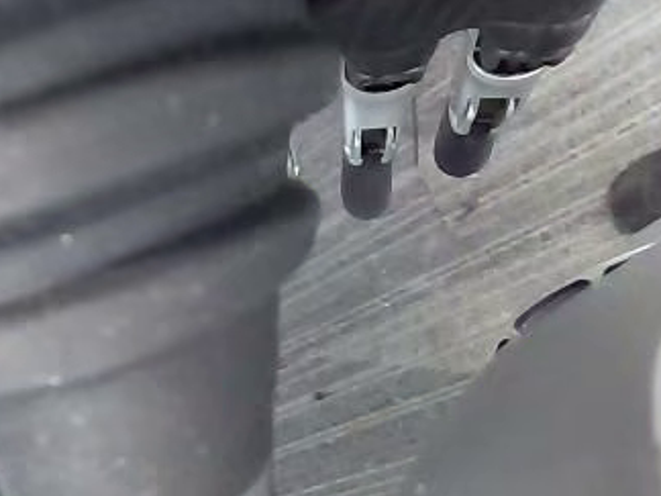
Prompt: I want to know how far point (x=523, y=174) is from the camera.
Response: 59.7 centimetres.

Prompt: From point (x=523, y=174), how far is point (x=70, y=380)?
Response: approx 59.1 centimetres

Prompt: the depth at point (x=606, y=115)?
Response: The camera is 57.2 centimetres from point (x=606, y=115).

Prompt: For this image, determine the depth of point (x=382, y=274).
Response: Close to 64.7 centimetres.

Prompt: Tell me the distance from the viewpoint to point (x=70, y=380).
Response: It's 3.9 centimetres away.

